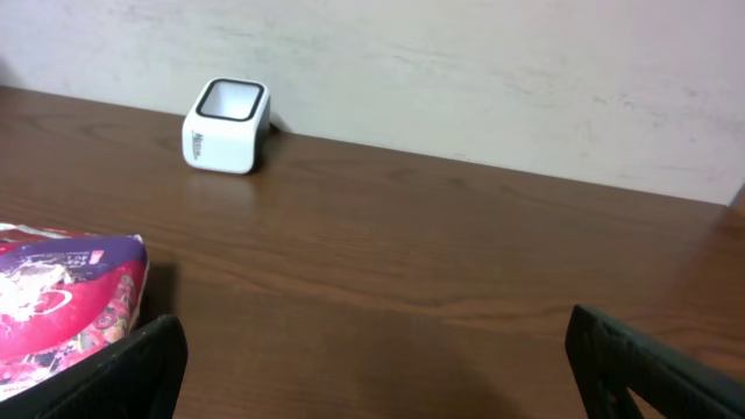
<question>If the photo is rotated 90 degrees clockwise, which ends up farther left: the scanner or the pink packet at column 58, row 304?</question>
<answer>the pink packet</answer>
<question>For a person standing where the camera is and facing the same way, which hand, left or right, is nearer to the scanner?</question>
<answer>left</answer>
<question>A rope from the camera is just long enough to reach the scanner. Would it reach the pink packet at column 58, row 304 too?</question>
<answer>yes</answer>
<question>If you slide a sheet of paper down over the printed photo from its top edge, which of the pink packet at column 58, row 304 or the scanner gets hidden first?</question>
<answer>the scanner</answer>
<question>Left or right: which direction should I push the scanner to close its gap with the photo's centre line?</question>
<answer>right</answer>
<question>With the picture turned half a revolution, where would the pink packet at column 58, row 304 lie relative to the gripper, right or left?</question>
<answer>right</answer>
